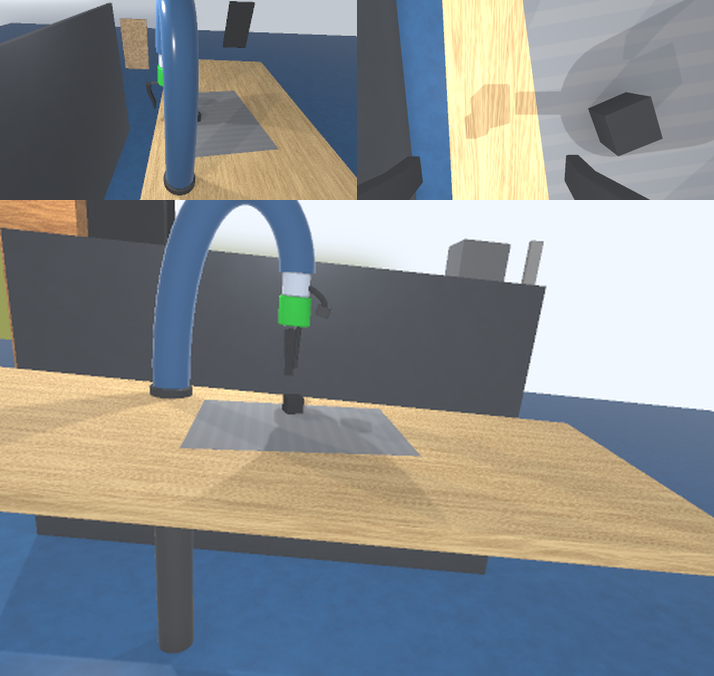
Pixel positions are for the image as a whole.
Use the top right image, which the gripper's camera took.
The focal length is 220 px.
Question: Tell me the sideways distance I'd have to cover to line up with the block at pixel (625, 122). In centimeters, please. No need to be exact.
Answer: Right: 10 centimeters.

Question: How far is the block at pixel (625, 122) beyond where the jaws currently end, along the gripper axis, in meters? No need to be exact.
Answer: 0.03 meters.

